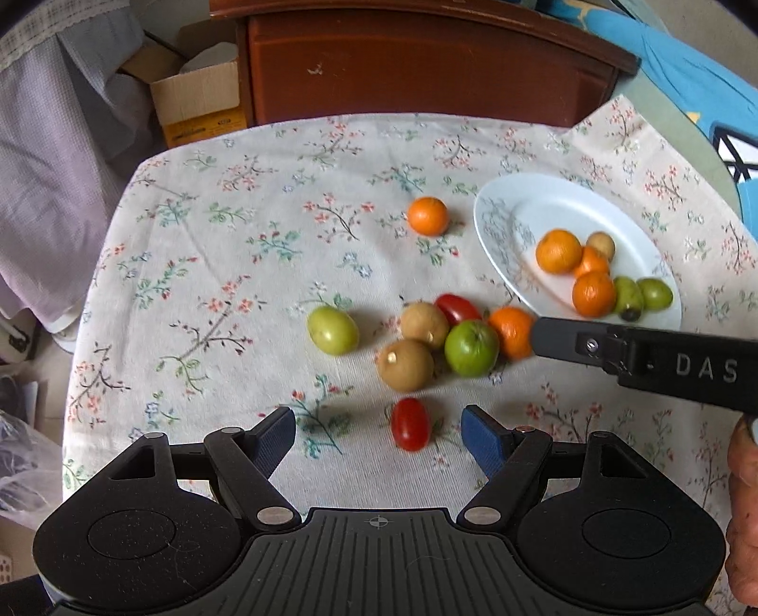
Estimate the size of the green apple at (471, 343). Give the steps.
Real size ≈ 3.0 cm
Endpoints: (471, 320), (471, 377)
Apparent size = 377 − 320 = 57 px
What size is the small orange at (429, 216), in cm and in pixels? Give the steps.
Real size ≈ 3.0 cm
Endpoints: (407, 216), (449, 216)
Apparent size = 449 − 407 = 42 px
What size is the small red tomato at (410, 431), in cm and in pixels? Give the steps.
Real size ≈ 2.6 cm
Endpoints: (410, 397), (410, 451)
Apparent size = 451 − 397 = 54 px
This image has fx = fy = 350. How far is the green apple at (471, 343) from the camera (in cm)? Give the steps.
Depth = focal length × real size ÷ apparent size = 350 × 3.0 ÷ 57 = 18.4 cm
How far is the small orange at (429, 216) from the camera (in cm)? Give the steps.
Depth = focal length × real size ÷ apparent size = 350 × 3.0 ÷ 42 = 25.0 cm
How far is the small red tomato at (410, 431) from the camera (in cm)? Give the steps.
Depth = focal length × real size ÷ apparent size = 350 × 2.6 ÷ 54 = 16.9 cm
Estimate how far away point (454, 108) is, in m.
0.339
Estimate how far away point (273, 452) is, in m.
0.117
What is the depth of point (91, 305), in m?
0.193
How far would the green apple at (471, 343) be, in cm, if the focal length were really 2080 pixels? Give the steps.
Depth = focal length × real size ÷ apparent size = 2080 × 3.0 ÷ 57 = 109.5 cm
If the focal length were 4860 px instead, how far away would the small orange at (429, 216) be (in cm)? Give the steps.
Depth = focal length × real size ÷ apparent size = 4860 × 3.0 ÷ 42 = 347.1 cm
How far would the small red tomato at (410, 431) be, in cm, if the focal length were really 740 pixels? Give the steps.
Depth = focal length × real size ÷ apparent size = 740 × 2.6 ÷ 54 = 35.6 cm
